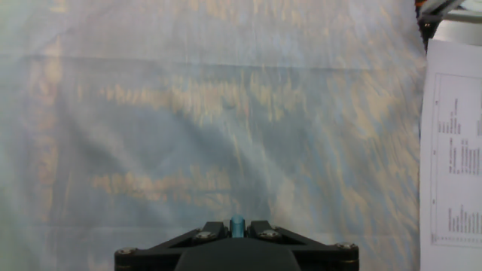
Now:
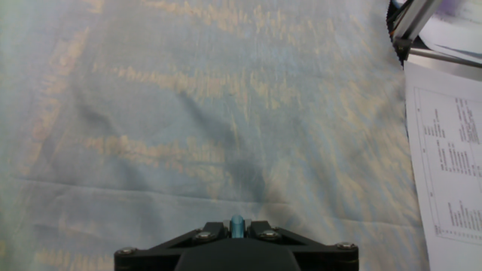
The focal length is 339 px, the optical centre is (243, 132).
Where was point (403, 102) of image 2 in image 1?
[420, 95]
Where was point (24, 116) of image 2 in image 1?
[26, 160]
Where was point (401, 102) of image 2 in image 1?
[418, 96]
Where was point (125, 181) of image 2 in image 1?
[138, 219]
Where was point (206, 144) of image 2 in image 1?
[210, 171]
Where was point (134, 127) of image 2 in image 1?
[136, 160]
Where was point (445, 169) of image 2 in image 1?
[453, 172]
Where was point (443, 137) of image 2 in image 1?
[458, 133]
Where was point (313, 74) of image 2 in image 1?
[321, 67]
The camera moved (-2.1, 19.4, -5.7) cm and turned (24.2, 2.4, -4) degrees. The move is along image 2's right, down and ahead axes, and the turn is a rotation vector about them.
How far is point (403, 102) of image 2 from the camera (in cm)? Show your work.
In image 1: (420, 95)
Lens distortion: small
Without the rotation = (420, 95) rotated by (-24.2, -2.4, 4) degrees = (408, 254)
Disparity in y = 254 − 102 = 152 px
Pixels from centre = 254 − 132 = 122 px
Depth = (focal length × move down − pixels from centre × move ahead) / disparity = (339 × 19.4 − 122 × (-5.7)) / 152 = (6576.6 − (-695.4)) / 152 = 7272 / 152 = 47.8 cm
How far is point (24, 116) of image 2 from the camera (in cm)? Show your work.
In image 1: (26, 160)
Lens distortion: small
Without the rotation = (26, 160) rotated by (-24.2, -2.4, 4) degrees = (-32, 303)
Disparity in y = 303 − 116 = 187 px
Pixels from centre = 303 − 132 = 171 px
Depth = (focal length × move down − pixels from centre × move ahead) / disparity = (339 × 19.4 − 171 × (-5.7)) / 187 = (6576.6 − (-974.7)) / 187 = 7551.3 / 187 = 40.4 cm
